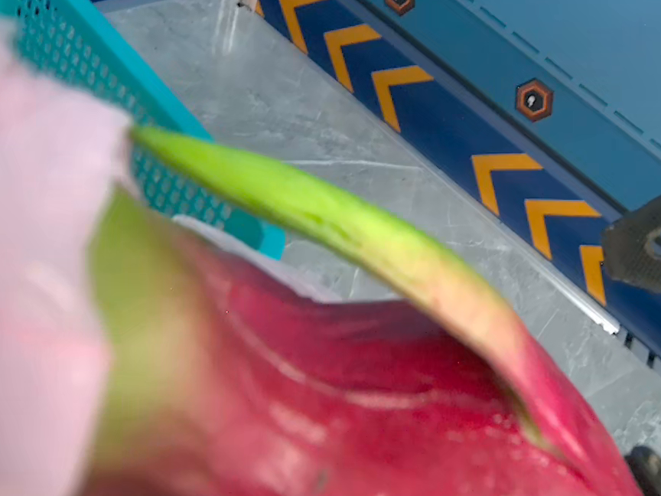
1. What depth would a depth sensor at the camera report for the spot at pixel 339,126?
About 56.8 centimeters.
2. Say whether the spot at pixel 178,52 sits closer to the lens than the spot at pixel 415,140 does. Write 1 for yes and 0 for no.
1
3. Camera distance of the spot at pixel 520,224?
About 61.9 centimeters.
4. What depth would a depth sensor at the camera report for the spot at pixel 478,60?
About 54.8 centimeters.
5. Please determine how far apart the spot at pixel 339,126 and the spot at pixel 415,140 are.
About 13.7 centimeters.
